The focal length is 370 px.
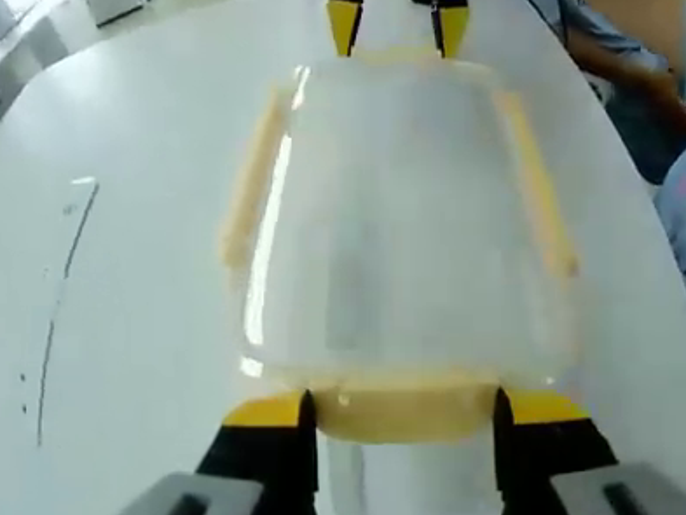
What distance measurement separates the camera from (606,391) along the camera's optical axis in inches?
7.10

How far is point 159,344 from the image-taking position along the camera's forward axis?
0.249 m

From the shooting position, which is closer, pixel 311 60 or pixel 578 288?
pixel 578 288

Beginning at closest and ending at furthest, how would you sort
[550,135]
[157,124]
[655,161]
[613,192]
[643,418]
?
1. [643,418]
2. [613,192]
3. [550,135]
4. [157,124]
5. [655,161]

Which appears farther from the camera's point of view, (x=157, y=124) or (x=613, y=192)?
(x=157, y=124)

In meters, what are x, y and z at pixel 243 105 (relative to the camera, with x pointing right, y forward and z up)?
(-0.111, 0.361, 0.158)

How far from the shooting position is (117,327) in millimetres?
261

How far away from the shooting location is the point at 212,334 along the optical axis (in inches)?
9.74

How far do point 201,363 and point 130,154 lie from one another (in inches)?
10.51

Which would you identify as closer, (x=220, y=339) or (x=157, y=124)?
(x=220, y=339)

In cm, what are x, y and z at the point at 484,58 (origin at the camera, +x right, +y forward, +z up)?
(15.3, 34.5, 22.2)

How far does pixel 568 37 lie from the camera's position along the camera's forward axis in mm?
591

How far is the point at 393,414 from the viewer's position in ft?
0.358

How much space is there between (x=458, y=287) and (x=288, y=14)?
1.578 feet

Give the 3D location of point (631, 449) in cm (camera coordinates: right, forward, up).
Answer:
(17.5, 15.7, -13.2)

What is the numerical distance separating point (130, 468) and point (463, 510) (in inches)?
9.00

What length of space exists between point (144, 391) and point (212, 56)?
42.4 centimetres

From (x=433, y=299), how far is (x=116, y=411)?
252 mm

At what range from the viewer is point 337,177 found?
0.255 metres

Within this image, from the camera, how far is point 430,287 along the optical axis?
211 mm

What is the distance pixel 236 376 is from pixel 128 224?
19.0 cm

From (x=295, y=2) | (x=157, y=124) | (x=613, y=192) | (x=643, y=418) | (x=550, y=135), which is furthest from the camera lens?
(x=295, y=2)

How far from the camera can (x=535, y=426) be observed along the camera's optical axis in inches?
3.18
